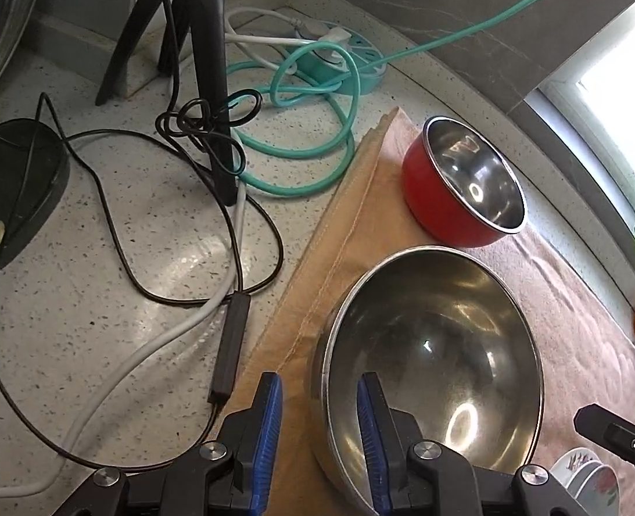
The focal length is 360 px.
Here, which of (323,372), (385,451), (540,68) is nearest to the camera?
(385,451)

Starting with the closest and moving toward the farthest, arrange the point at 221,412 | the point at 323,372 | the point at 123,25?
1. the point at 323,372
2. the point at 221,412
3. the point at 123,25

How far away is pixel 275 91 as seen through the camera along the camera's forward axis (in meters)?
0.277

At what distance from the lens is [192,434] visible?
0.188 m

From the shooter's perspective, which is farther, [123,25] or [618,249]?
[618,249]

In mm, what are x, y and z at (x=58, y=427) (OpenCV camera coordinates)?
(-158, 98, 155)

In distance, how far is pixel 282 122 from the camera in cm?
31.6

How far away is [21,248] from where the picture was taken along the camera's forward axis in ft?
0.604

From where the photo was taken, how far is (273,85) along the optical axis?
0.887 ft

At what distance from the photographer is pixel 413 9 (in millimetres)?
374

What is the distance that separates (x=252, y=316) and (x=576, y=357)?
1.133ft

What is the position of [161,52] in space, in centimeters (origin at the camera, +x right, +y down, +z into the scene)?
(-13.1, -17.8, 24.7)

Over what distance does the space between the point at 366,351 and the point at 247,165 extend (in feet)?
0.606

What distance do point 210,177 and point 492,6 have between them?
394 mm

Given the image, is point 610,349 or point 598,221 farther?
point 598,221

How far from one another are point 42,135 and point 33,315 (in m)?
0.141

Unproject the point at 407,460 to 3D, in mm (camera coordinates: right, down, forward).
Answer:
(21, 47, 71)

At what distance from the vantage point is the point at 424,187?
240 millimetres

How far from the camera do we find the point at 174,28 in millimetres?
208

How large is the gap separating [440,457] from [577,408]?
1.112 feet

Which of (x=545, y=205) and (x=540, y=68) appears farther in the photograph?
(x=545, y=205)

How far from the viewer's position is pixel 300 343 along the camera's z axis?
0.201m

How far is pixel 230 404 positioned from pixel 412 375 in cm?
9.8
